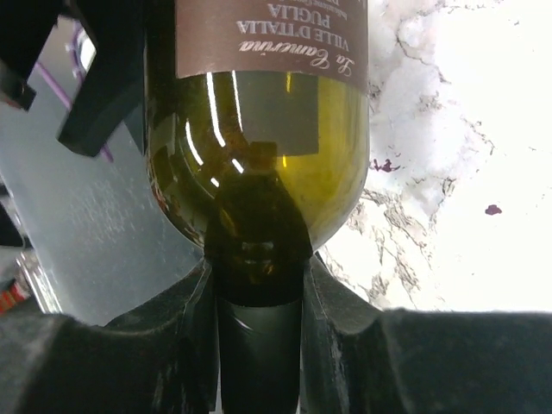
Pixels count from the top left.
how far away is the spot at pixel (272, 156) from the camera in this shot
[cm] Use a full sentence.
The range from the camera to the spot at pixel (272, 156) is 8.8 centimetres.

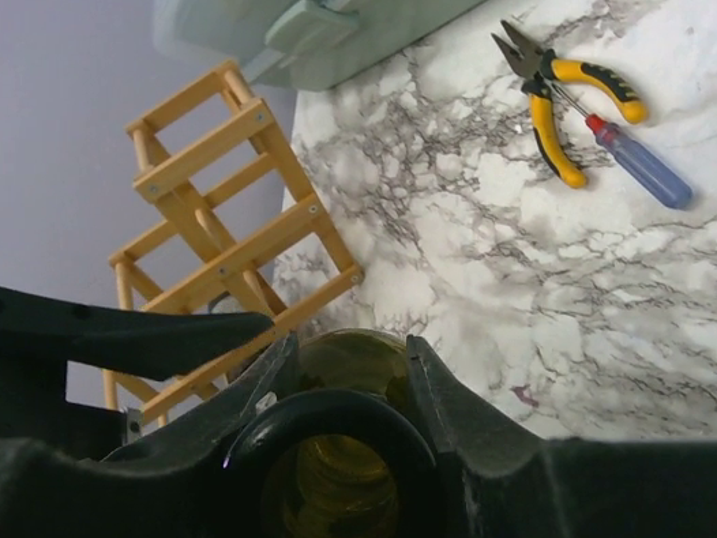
how far away is the spot at pixel (560, 173) from the camera in this shot
[cm] Use a full sentence.
The range from the camera to the spot at pixel (560, 173) is 34.5 centimetres.

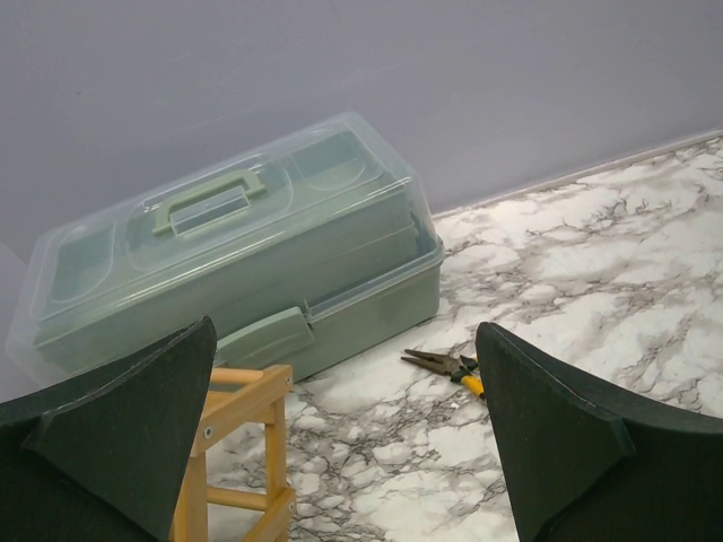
how far away is the spot at pixel (584, 236) from the camera in this shot
[cm] Use a full sentence.
The range from the camera to the spot at pixel (584, 236) is 60.1 centimetres.

